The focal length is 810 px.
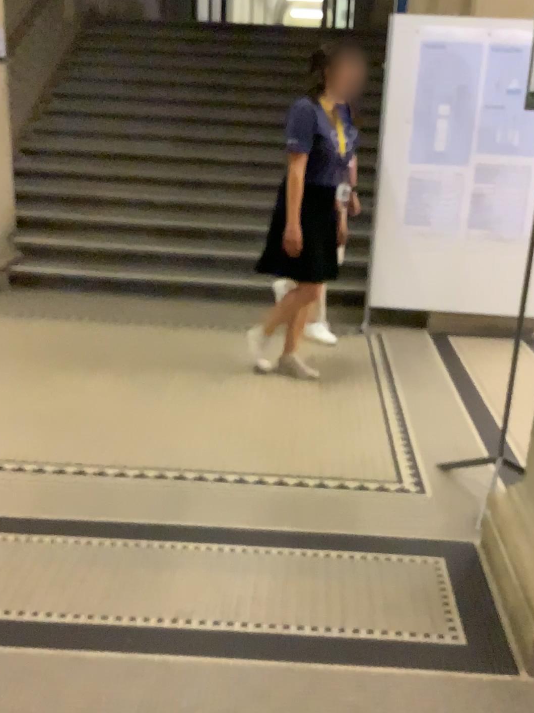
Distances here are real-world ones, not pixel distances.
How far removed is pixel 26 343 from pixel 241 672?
10.6 ft

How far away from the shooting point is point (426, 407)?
409 centimetres

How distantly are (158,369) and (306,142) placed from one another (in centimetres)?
145

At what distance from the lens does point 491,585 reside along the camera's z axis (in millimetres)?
2507

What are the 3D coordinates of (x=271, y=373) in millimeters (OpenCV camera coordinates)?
(28, 96, 4501)

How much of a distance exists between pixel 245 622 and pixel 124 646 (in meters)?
0.35

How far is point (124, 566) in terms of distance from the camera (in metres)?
2.59

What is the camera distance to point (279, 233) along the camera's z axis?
14.0ft

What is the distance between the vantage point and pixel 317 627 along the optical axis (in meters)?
2.31

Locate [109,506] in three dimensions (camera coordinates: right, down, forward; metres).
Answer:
(-0.58, 0.55, 2.98)

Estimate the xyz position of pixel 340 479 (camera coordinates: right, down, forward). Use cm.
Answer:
(30, 50, 326)

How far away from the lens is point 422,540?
2806 millimetres

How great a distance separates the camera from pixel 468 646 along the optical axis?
224 cm

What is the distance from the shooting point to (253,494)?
3113 millimetres

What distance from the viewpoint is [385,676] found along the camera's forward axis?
2.11 metres
